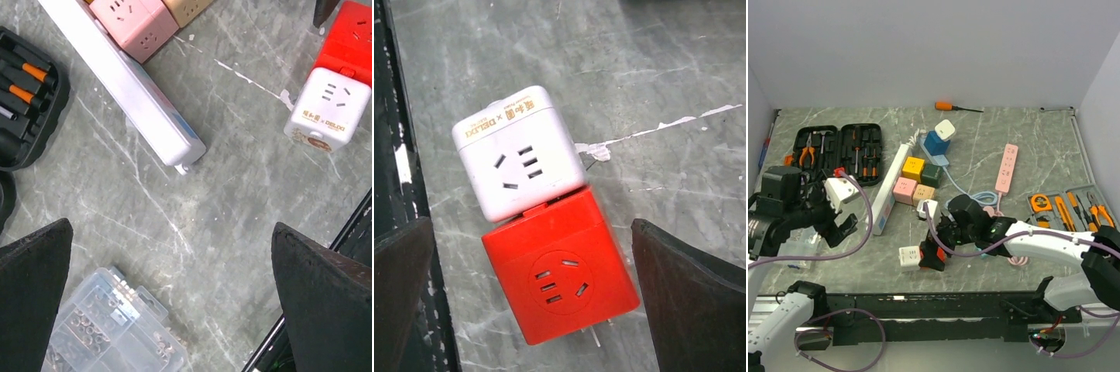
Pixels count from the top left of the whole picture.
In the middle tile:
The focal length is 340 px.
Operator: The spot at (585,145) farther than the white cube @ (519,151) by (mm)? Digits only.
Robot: 55
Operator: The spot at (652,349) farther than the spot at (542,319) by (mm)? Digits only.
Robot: 48
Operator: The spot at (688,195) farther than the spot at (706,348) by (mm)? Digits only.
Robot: 128
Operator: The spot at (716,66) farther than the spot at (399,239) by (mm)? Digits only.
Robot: 101
